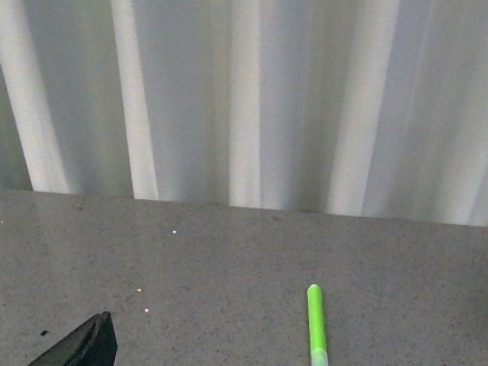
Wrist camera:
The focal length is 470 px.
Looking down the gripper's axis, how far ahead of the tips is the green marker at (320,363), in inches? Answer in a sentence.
Ignoring sideways offset, the green marker at (320,363) is ahead of the fingertips along the tool axis by 9.3 inches.
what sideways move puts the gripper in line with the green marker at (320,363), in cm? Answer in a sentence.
The sideways correction needed to align the end effector with the green marker at (320,363) is 4.8 centimetres right.
